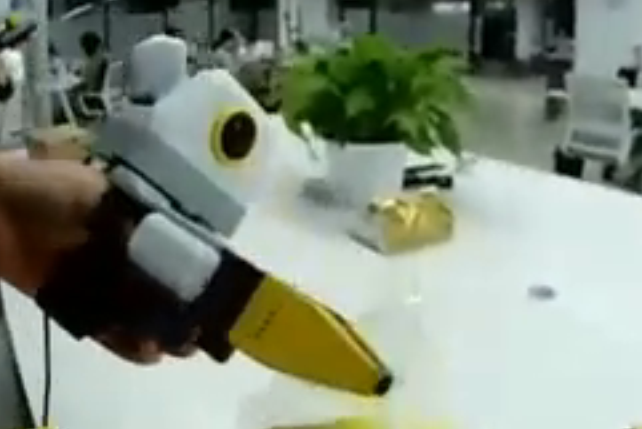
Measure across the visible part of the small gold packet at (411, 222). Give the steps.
True span: about 14.3 cm
Edge pixels: (360, 222), (451, 222)
Span in pixels = 451 - 360 = 91 px
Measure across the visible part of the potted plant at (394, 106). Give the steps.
True span: about 28.6 cm
Edge pixels: (317, 136), (464, 80)
Span in pixels = sqrt((464 - 317)^2 + (136 - 80)^2) = 157 px
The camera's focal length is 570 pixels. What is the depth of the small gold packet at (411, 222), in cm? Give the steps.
Depth = focal length * true span / span in pixels = 570 * 14.3 / 91 = 89.6 cm
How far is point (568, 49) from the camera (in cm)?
524.1
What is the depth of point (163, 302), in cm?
22.5
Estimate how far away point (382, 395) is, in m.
0.168
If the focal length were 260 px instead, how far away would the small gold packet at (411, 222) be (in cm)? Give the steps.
Depth = focal length * true span / span in pixels = 260 * 14.3 / 91 = 40.9 cm
